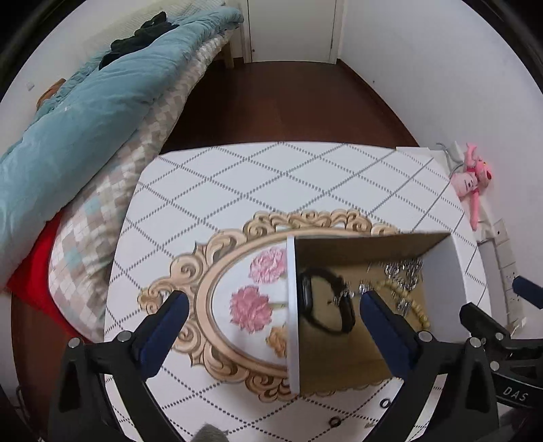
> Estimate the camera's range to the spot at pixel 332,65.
Approximately 157cm
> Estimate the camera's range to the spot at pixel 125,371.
Approximately 4cm
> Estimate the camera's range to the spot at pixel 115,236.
Approximately 27cm
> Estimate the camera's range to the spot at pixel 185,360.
Approximately 17cm
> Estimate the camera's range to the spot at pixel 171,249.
Approximately 23cm
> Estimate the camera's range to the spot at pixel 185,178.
Approximately 28cm
